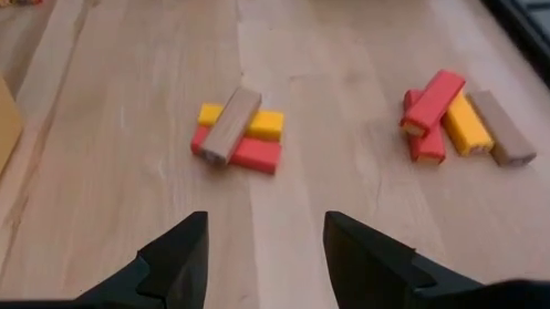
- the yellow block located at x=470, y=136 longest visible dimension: 4.9 cm
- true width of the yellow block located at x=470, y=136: 2.8 cm
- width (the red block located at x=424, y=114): 2.4 cm
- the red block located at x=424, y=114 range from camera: 29.8 cm
